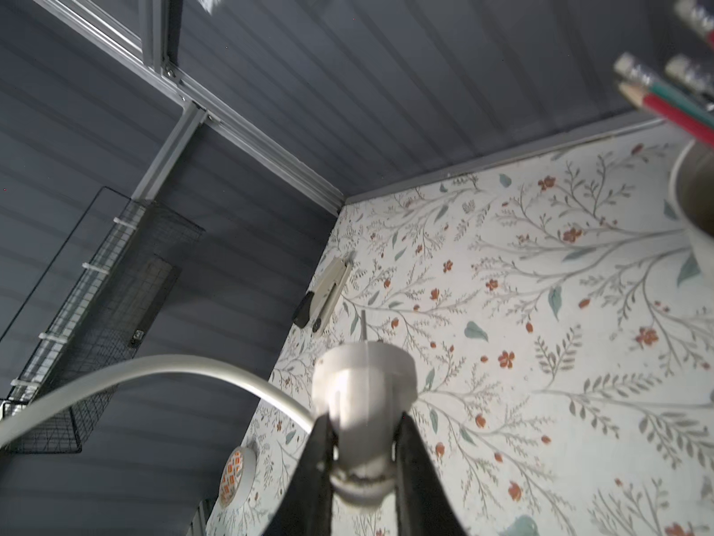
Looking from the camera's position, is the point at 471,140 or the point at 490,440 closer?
the point at 490,440

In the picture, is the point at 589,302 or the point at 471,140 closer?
the point at 589,302

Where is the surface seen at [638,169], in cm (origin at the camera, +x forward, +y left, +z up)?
(26.3, -25.8, 8.4)

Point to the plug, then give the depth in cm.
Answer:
(364, 381), 8.0 cm

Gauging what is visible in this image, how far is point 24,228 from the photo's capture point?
53.0 centimetres

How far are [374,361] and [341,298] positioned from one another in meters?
0.51

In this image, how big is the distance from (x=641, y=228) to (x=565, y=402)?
150 millimetres

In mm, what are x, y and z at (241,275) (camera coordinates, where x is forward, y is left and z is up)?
(713, 269, -15)

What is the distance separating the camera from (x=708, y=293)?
0.649 ft

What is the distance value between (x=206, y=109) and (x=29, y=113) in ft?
0.90

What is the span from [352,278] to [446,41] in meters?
0.38

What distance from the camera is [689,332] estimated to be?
0.20m

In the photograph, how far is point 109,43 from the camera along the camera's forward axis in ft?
1.85

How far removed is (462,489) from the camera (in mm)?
275

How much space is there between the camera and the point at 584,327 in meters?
0.25

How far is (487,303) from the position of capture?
33.2cm

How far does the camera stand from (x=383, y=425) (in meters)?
0.08

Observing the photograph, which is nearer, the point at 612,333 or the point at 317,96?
the point at 612,333
